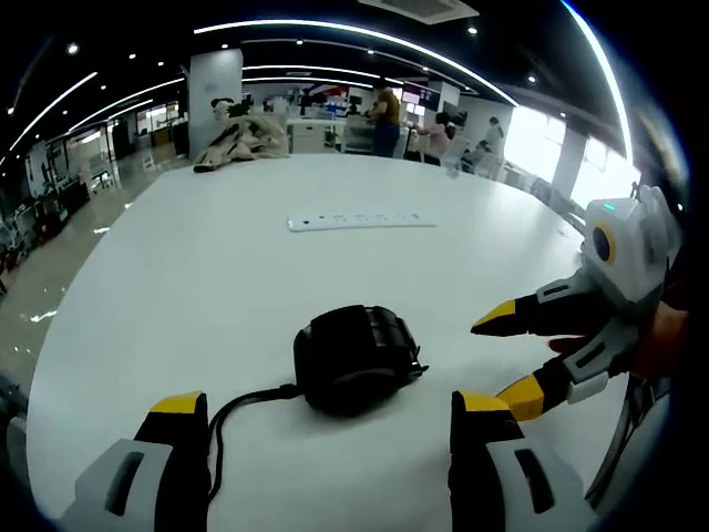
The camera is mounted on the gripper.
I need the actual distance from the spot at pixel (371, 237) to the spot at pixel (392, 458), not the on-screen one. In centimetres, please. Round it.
Around 32 centimetres
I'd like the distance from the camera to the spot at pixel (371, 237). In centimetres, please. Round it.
Around 38 centimetres
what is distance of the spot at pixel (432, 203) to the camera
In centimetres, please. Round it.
Around 55 centimetres
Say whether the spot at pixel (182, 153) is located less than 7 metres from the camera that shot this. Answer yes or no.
Yes
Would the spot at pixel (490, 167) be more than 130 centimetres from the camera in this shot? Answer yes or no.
Yes
